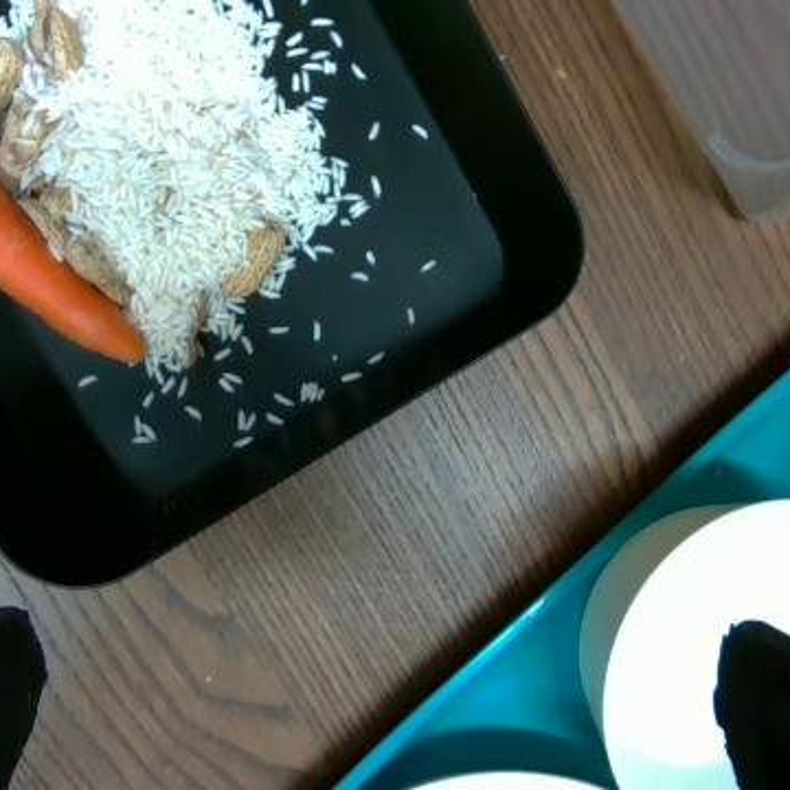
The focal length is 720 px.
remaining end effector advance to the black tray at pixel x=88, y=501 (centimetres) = 11.7
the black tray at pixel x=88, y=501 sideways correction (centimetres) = left 9.3
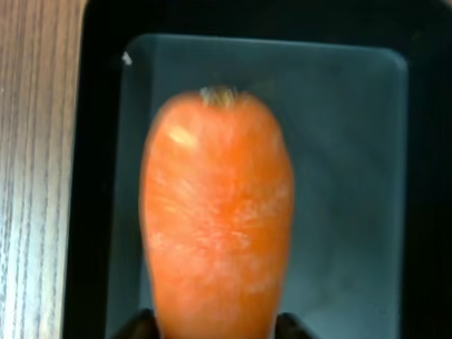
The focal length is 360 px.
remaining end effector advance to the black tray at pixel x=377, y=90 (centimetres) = 14.6
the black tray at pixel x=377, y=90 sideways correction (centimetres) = right 9.4
